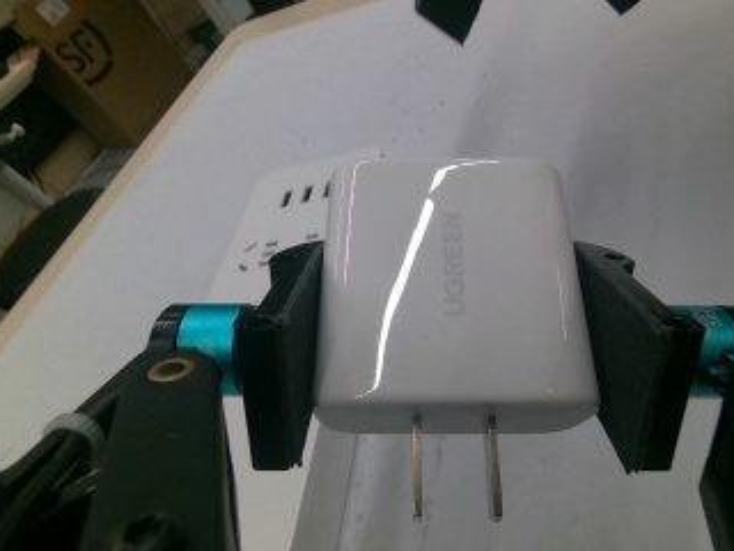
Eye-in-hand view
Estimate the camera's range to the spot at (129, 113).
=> 231.4 cm
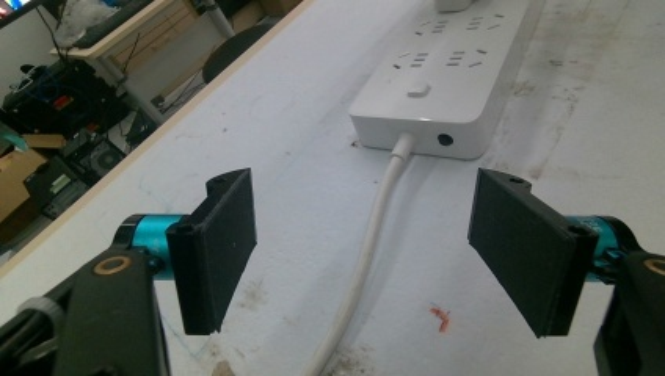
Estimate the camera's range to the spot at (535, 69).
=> 23.0 cm
